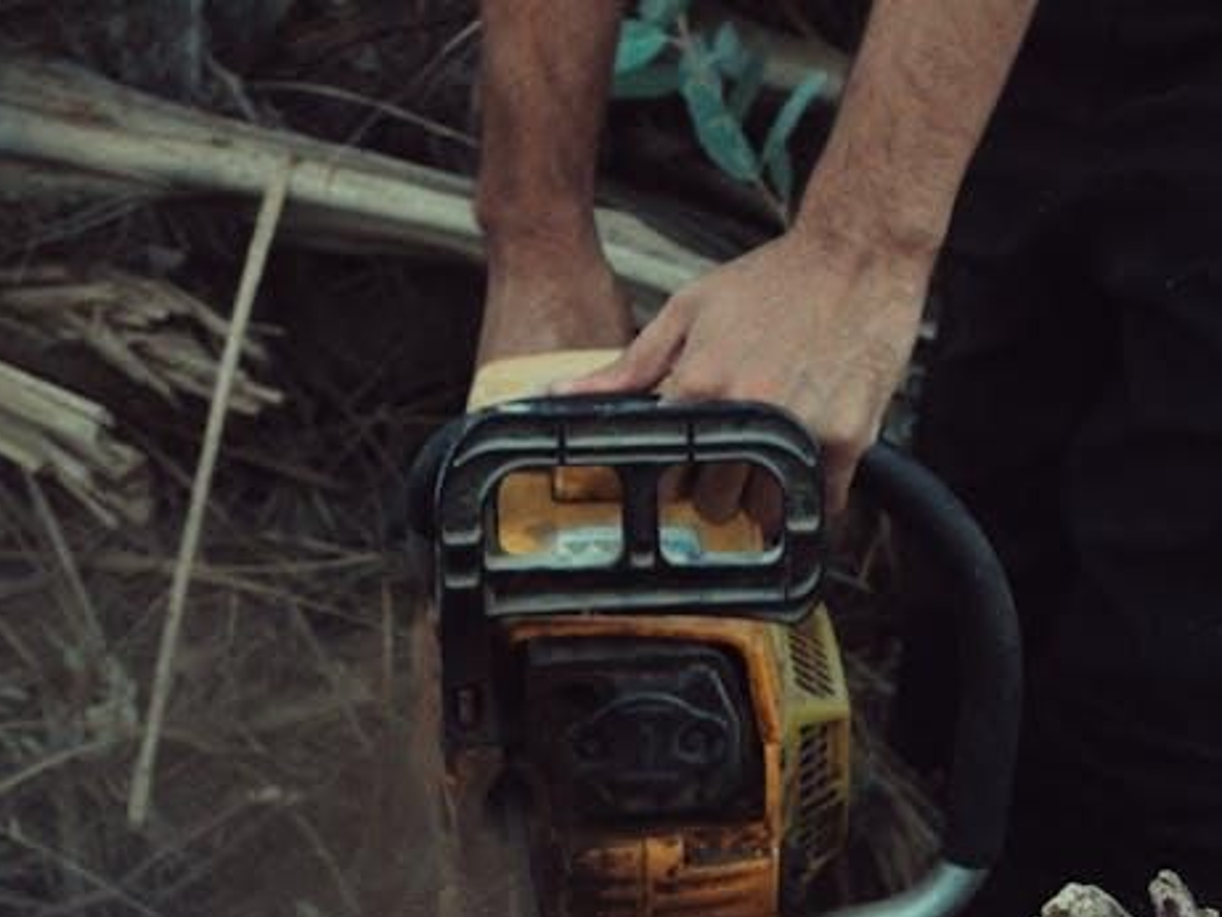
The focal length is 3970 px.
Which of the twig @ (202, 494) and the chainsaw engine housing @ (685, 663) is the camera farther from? the twig
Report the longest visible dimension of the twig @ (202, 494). 0.35 m
